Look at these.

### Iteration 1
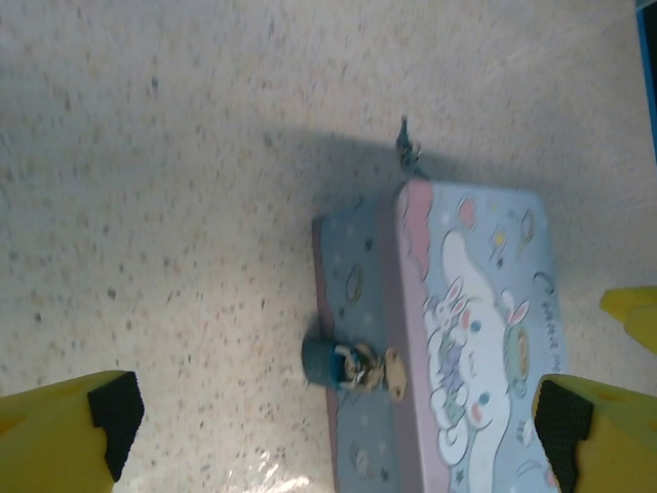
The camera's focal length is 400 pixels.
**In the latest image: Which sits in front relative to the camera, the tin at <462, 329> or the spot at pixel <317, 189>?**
the tin at <462, 329>

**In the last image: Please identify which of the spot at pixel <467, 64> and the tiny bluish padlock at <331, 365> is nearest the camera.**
the tiny bluish padlock at <331, 365>


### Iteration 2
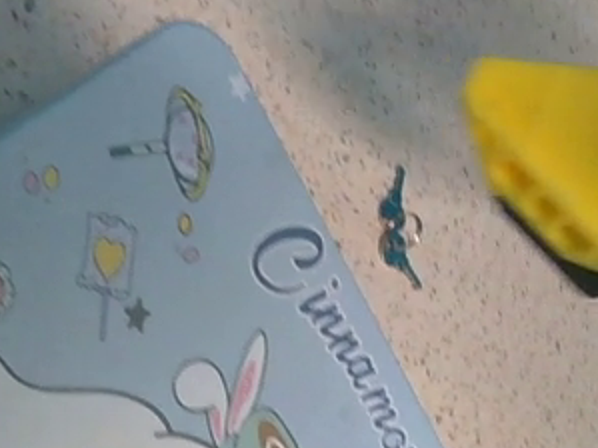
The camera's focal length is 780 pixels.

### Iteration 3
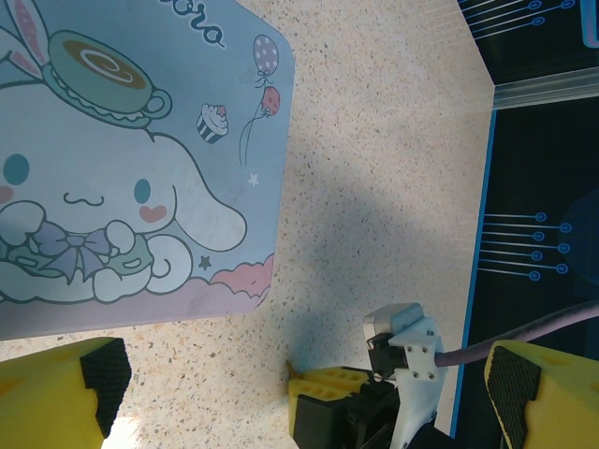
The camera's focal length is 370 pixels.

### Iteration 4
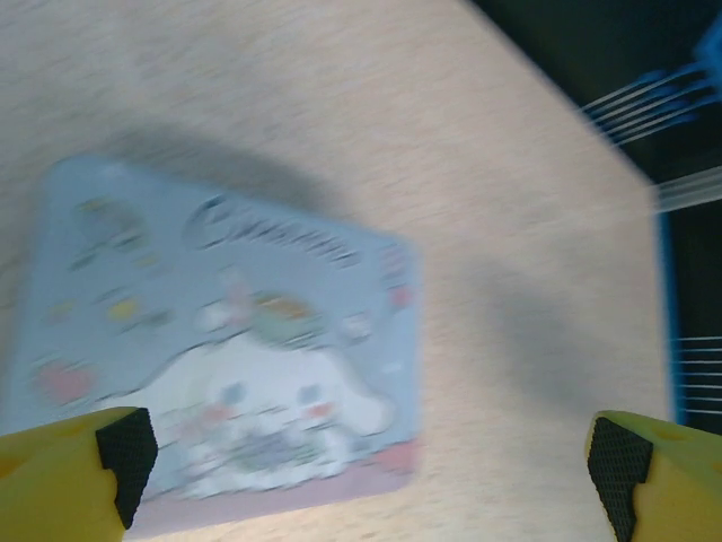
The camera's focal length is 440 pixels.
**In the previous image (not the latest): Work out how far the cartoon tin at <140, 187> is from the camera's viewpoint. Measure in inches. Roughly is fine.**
about 5 inches

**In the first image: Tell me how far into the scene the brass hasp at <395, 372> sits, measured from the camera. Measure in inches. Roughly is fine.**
about 7 inches


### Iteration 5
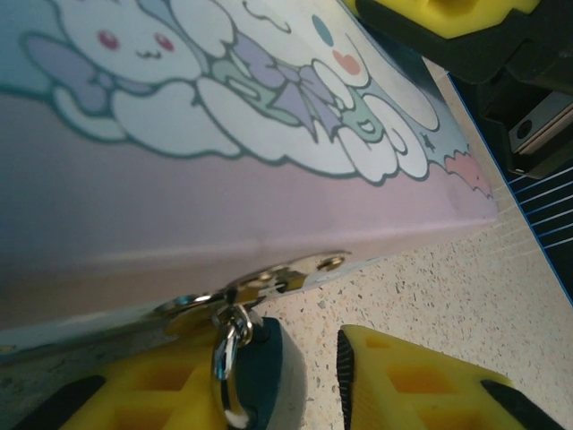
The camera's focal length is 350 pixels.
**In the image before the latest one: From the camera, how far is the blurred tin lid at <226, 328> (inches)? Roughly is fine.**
about 7 inches

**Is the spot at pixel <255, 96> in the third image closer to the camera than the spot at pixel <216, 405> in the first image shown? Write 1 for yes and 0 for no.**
1

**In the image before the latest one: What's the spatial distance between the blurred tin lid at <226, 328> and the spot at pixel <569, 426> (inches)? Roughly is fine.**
about 16 inches

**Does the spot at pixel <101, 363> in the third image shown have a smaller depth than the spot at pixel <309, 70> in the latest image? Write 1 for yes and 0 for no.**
0

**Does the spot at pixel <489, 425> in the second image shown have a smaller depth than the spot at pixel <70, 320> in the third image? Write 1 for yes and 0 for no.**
0

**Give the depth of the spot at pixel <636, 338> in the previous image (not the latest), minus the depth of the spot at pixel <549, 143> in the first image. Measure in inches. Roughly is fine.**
7 inches

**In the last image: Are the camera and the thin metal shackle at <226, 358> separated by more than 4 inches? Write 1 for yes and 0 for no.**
0

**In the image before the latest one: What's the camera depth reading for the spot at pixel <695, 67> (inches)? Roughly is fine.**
about 22 inches

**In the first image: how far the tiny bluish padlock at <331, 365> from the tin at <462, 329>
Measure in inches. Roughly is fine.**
about 3 inches

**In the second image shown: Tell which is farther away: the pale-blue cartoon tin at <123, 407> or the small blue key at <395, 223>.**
the small blue key

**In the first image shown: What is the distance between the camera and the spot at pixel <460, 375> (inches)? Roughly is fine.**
about 7 inches

